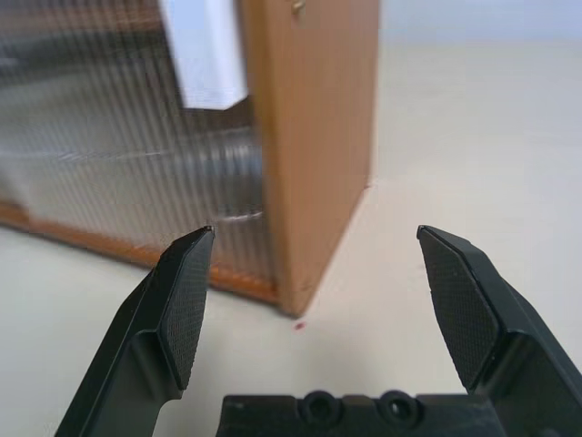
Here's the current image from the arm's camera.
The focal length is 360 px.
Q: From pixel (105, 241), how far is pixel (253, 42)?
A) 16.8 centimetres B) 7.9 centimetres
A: A
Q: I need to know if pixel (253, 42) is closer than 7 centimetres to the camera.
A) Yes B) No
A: B
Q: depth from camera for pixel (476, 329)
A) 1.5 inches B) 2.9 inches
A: B
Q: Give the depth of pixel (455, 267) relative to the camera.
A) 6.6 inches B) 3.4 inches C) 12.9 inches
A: B
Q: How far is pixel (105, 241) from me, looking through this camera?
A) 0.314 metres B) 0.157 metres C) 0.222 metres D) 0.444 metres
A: C
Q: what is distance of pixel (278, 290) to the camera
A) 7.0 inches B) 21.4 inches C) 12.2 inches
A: A
